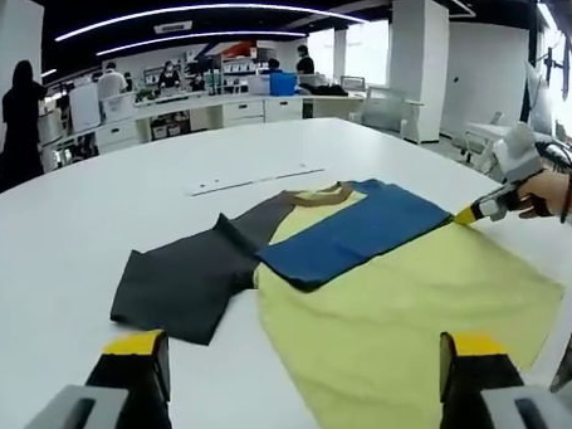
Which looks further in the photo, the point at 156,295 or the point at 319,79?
the point at 319,79

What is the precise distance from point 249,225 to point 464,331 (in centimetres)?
30.8

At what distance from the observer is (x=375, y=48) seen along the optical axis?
4947 millimetres

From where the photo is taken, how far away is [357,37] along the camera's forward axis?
5.305 m

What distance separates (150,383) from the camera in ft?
0.231

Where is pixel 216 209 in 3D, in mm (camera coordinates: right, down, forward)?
(-116, -9, 436)

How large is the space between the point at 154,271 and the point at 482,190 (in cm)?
67.7

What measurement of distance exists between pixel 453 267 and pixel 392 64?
4.934 m

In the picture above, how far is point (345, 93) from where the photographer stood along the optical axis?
2.724 m

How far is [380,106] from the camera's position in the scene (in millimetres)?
2700

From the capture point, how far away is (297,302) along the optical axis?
0.845 ft

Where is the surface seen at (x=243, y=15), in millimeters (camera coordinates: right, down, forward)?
(-1125, -4890, 5146)

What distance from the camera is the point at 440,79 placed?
3692mm

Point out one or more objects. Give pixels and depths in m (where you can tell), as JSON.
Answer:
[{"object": "white table", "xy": [1, 281]}, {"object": "thin white strip", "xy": [252, 180], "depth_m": 0.538}]

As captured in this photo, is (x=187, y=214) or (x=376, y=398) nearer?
(x=376, y=398)

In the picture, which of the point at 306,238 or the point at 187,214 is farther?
the point at 187,214

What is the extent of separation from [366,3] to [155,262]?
6.220 metres

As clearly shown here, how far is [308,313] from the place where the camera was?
245 millimetres
